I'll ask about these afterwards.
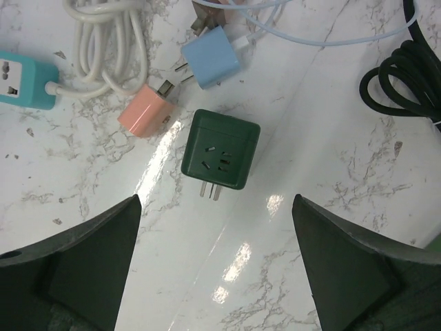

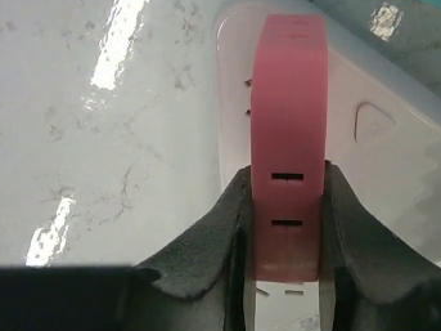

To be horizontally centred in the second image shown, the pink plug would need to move left.
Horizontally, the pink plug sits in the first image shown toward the left.
